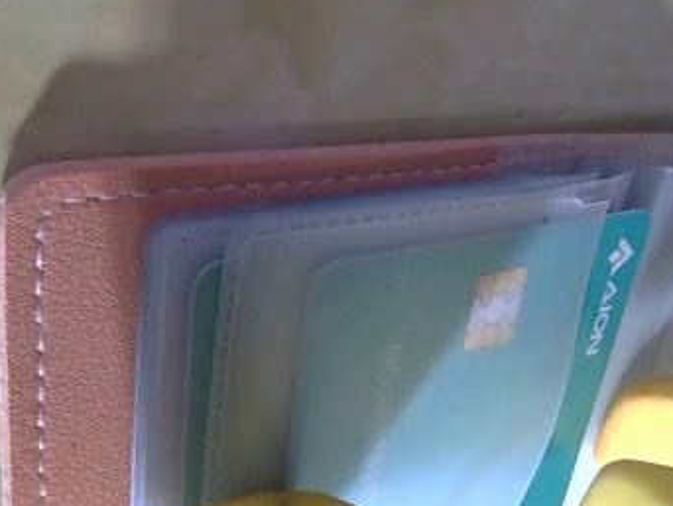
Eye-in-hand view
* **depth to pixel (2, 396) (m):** 0.075
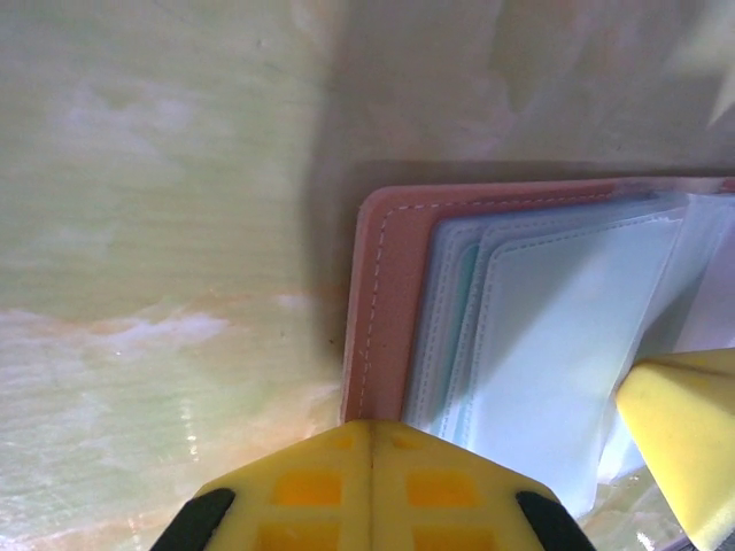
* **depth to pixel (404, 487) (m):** 0.065
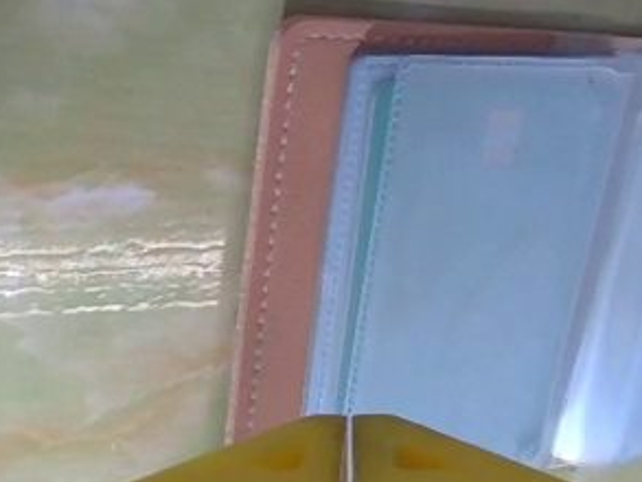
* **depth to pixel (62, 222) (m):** 0.133
